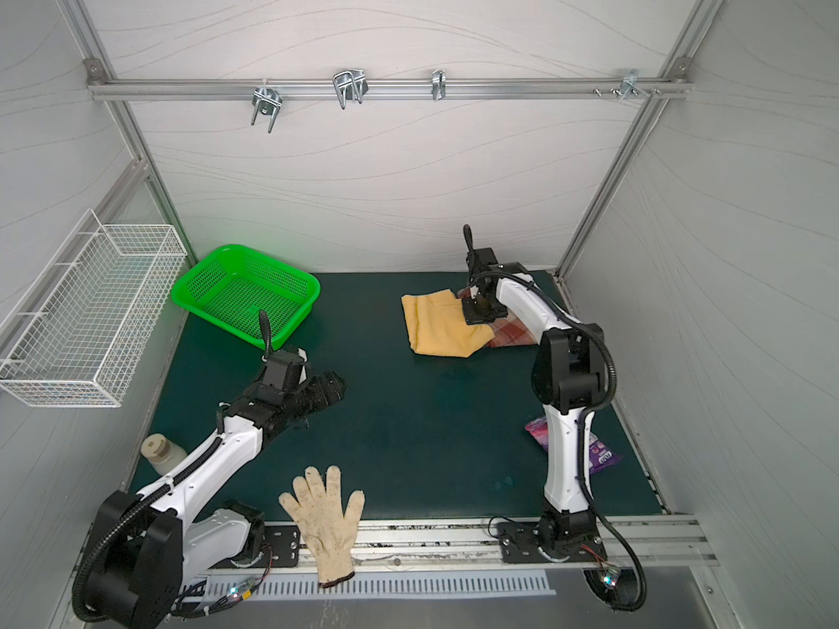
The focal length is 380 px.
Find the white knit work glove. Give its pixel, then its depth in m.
(329, 528), 0.767 m
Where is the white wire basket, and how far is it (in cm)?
(67, 338), 68.3 cm
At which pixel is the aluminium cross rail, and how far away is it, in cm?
(98, 89), 78.5 cm
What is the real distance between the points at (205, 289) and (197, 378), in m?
0.289
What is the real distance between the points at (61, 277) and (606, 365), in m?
0.887
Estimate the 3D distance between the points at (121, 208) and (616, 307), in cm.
117.8
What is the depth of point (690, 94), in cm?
80.7
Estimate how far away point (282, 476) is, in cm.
83.5
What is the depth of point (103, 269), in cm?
77.8
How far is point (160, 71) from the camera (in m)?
0.818
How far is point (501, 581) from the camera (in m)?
0.723
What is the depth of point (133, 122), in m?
0.885
